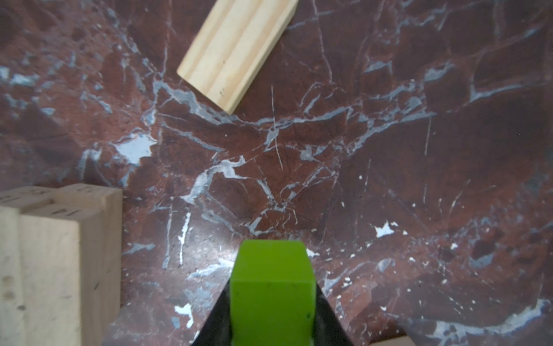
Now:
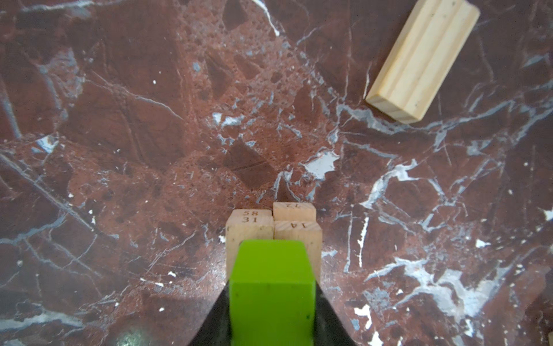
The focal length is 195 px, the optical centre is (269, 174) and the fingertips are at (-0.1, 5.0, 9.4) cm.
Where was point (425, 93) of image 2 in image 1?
[232, 80]
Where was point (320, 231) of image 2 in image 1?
[80, 221]
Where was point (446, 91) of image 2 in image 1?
[281, 85]
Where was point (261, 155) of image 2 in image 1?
[62, 127]
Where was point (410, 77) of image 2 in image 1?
[214, 58]
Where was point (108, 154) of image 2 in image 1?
out of view
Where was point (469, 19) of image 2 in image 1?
[284, 1]
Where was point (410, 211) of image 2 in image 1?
[237, 212]
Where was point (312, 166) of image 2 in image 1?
[124, 148]
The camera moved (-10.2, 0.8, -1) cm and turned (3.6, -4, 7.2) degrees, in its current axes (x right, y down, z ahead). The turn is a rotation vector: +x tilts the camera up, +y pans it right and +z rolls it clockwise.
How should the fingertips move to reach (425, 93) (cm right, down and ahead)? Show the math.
Same point in image 1: (232, 80)
Lens distortion: small
Corrected for the turn = (232, 80) rotated by (-3.6, 4, -7.2) degrees = (236, 100)
Shift in x = 236 - 425 = -189 px
Pixels from centre = 236 - 269 = -33 px
Depth = (focal length · move right - pixels from centre · move ahead) / shift = (195 · (-10.2) - (-33) · (-1)) / (-189) = (-1989 - 33) / (-189) = -2022 / (-189) = 10.7 cm
Right of the camera ≈ 8.6 cm
Down from the camera ≈ -4.2 cm
Offset = (right, down, depth) - fingertips = (8.6, -4.2, 10.7) - (-0.1, 5.0, 9.4) = (8.7, -9.2, 1.3) cm
If I closed now, would that point be between the fingertips? no
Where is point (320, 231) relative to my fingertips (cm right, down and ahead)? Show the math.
Same point in image 1: (80, 221)
Lens distortion: small
Corrected for the turn = (80, 221) rotated by (-3.6, 4, -7.2) degrees = (109, 253)
Shift in x = 109 - 320 = -211 px
Pixels from centre = 109 - 269 = -160 px
Depth = (focal length · move right - pixels from centre · move ahead) / shift = (195 · (-10.2) - (-160) · (-1)) / (-211) = (-1989 - 160) / (-211) = -2149 / (-211) = 10.2 cm
Right of the camera ≈ 2.7 cm
Down from the camera ≈ 2.8 cm
Offset = (right, down, depth) - fingertips = (2.7, 2.8, 10.2) - (-0.1, 5.0, 9.4) = (2.8, -2.2, 0.8) cm
If I closed now, would that point be between the fingertips? no
